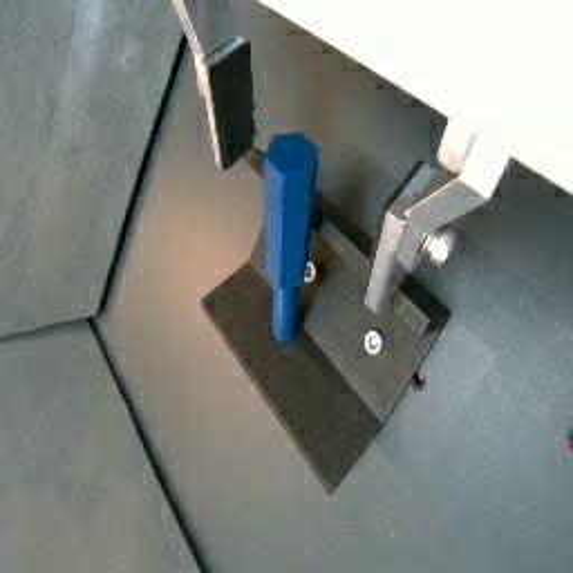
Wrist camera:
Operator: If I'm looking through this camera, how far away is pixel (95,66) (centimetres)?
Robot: It's 29.6 centimetres away.
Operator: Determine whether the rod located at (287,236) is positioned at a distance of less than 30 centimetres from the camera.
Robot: Yep
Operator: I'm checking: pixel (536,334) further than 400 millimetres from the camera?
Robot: Nope
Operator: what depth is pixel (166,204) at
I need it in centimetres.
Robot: Estimated at 31.3 centimetres.
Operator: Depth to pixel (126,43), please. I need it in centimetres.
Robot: Roughly 29.1 centimetres.
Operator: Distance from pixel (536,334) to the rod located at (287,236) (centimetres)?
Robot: About 11.7 centimetres.
